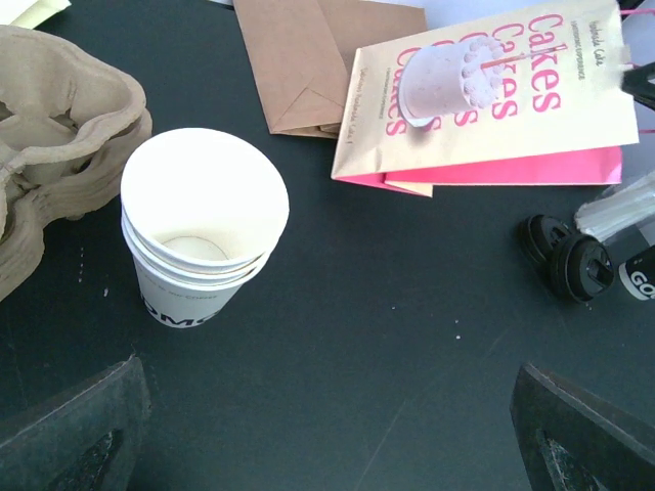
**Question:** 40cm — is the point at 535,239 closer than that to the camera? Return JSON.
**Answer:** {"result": false}

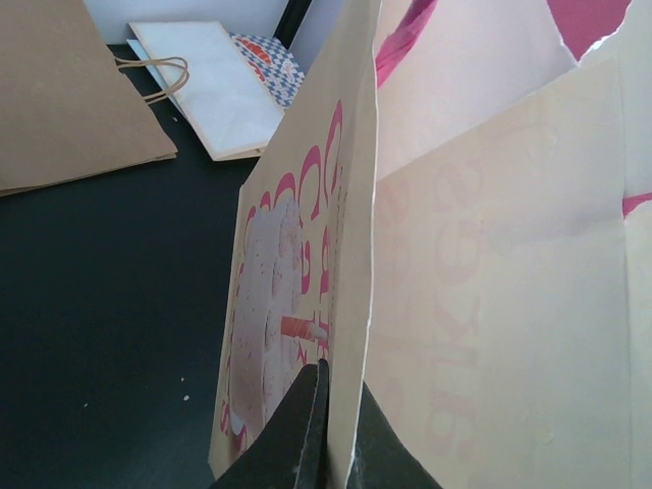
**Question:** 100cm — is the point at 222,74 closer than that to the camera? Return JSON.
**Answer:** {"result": true}

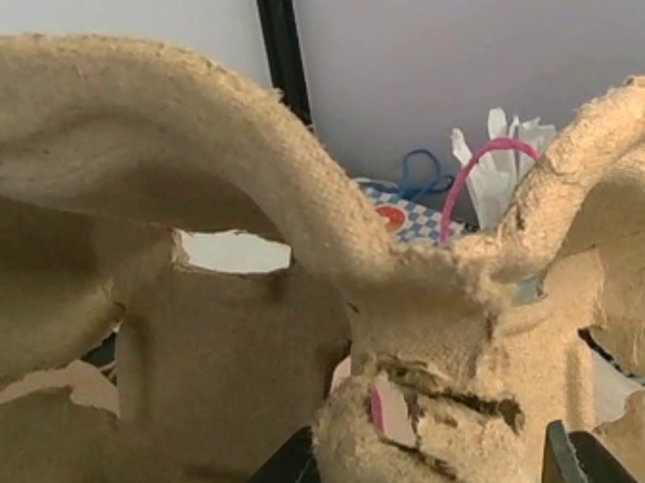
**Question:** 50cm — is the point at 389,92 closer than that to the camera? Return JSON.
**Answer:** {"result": false}

